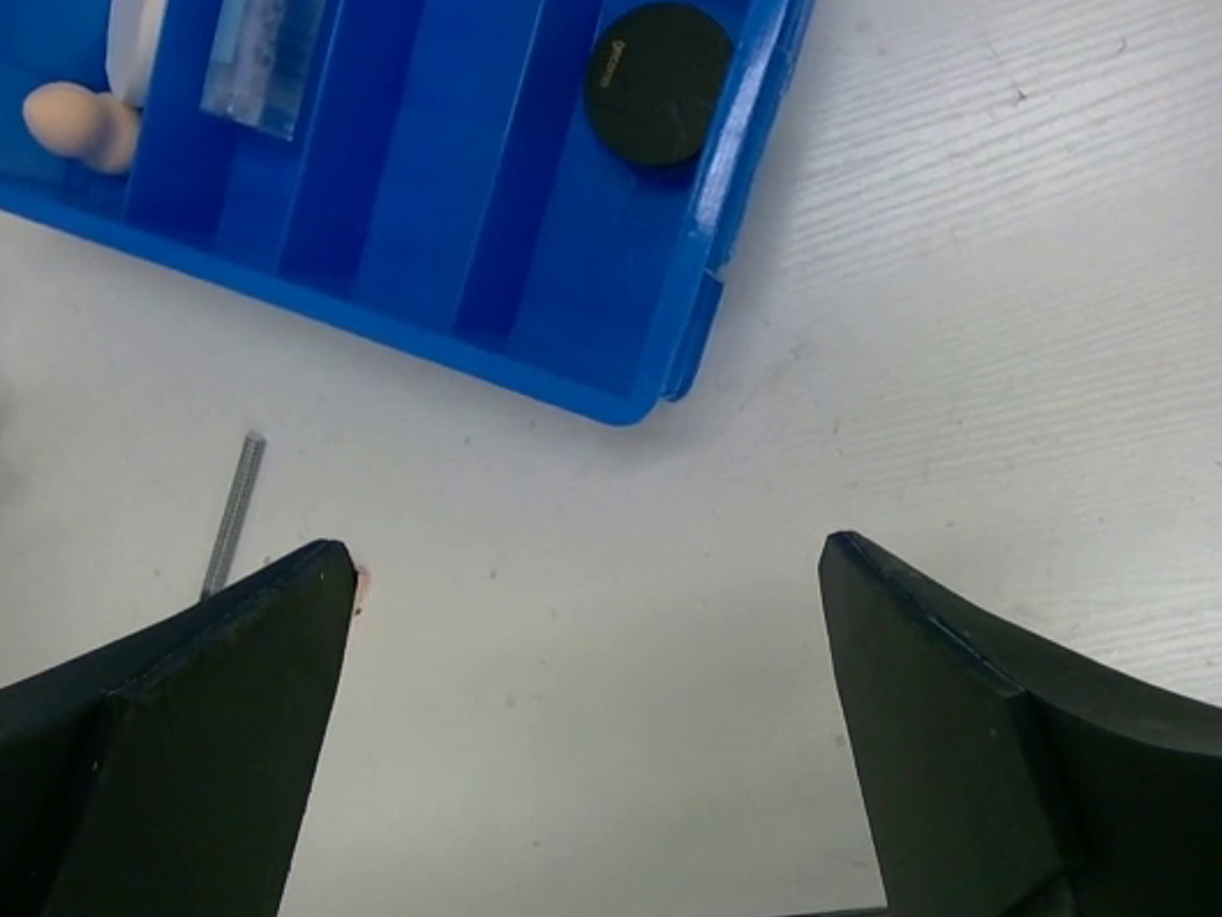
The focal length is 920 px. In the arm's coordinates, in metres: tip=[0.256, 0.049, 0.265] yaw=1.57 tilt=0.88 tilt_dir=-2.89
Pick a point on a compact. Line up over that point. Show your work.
Compact: at (659, 81)
Spot straight below the gripper: (776, 458)
Offset right in the picture ≈ -0.038 m
Offset up in the picture ≈ 0.148 m
Picture right, in the arm's axes = (cos(yaw), sin(yaw)) = (cos(1.57), sin(1.57)) = (0.001, 1.000)
Picture up, in the arm's axes = (-sin(yaw), cos(yaw)) = (-1.000, 0.001)
Move = offset right × picture right + offset up × picture up = -0.038 × (0.001, 1.000) + 0.148 × (-1.000, 0.001) = (-0.148, -0.038) m
Goal = tip + move = (0.256, 0.049) + (-0.148, -0.038) = (0.108, 0.011) m
Distance to move = √((-0.148)² + (-0.038)²) = 0.153 m
Lined up before the move (within 0.02 m)? 0.153 ≥ 0.02, so no
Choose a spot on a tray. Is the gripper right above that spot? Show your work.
Tray: at (636, 391)
Spot straight below the gripper: (776, 458)
Offset right in the picture ≈ -0.036 m
Offset up in the picture ≈ 0.028 m
Picture right, in the arm's axes = (cos(yaw), sin(yaw)) = (cos(1.57), sin(1.57)) = (0.001, 1.000)
Picture up, in the arm's axes = (-sin(yaw), cos(yaw)) = (-1.000, 0.001)
Move = offset right × picture right + offset up × picture up = -0.036 × (0.001, 1.000) + 0.028 × (-1.000, 0.001) = (-0.028, -0.036) m
Goal = tip + move = (0.256, 0.049) + (-0.028, -0.036) = (0.228, 0.013) m
Distance to move = √((-0.028)² + (-0.036)²) = 0.046 m
Lined up (within 0.02 m)? 0.046 ≥ 0.02, so no
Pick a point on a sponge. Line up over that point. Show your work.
Sponge: at (70, 121)
Spot straight below the gripper: (776, 458)
Offset right in the picture ≈ -0.310 m
Offset up in the picture ≈ 0.156 m
Picture right, in the arm's axes = (cos(yaw), sin(yaw)) = (cos(1.57), sin(1.57)) = (0.001, 1.000)
Picture up, in the arm's axes = (-sin(yaw), cos(yaw)) = (-1.000, 0.001)
Move = offset right × picture right + offset up × picture up = -0.310 × (0.001, 1.000) + 0.156 × (-1.000, 0.001) = (-0.156, -0.310) m
Goal = tip + move = (0.256, 0.049) + (-0.156, -0.310) = (0.100, -0.261) m
Distance to move = √((-0.156)² + (-0.310)²) = 0.347 m
Lined up before the move (within 0.02 m)? 0.347 ≥ 0.02, so no
